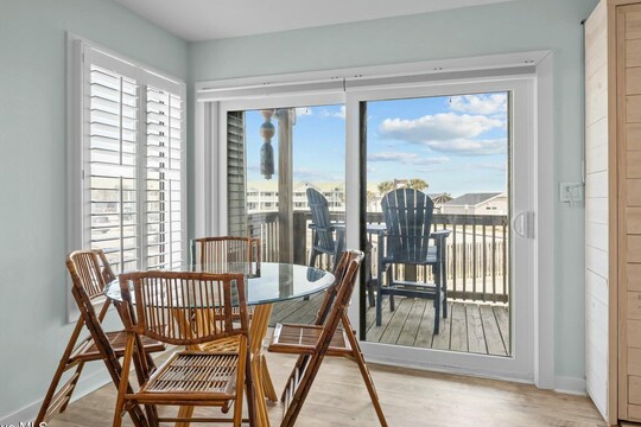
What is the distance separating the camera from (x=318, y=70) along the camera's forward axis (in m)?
3.16

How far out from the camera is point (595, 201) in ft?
8.01

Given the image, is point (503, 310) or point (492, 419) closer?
point (492, 419)

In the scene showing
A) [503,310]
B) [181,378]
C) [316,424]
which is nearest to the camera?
[181,378]

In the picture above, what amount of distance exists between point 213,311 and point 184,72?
2.33m

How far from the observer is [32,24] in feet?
7.37

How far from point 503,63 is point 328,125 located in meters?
1.29

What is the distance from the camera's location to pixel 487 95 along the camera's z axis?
114 inches

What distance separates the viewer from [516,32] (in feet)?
8.99

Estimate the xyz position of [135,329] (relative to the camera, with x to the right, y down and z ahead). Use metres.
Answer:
(-0.71, 0.45, 1.68)

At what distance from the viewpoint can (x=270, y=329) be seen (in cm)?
358

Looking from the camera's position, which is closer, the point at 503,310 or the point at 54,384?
the point at 54,384

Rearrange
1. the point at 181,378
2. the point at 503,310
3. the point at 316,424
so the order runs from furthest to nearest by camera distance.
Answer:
the point at 503,310 → the point at 316,424 → the point at 181,378

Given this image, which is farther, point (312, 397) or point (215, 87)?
point (215, 87)

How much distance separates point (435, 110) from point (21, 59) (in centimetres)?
249

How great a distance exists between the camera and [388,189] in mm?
3151

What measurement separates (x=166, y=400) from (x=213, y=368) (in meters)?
0.29

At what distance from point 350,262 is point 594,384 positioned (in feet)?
5.49

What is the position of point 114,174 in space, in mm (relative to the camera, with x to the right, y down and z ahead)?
(-1310, -247, 2731)

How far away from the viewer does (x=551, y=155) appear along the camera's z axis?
106 inches

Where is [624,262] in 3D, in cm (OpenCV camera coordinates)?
(155, 25, 221)

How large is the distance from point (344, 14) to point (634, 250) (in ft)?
7.37

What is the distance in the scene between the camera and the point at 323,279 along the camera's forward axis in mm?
2267
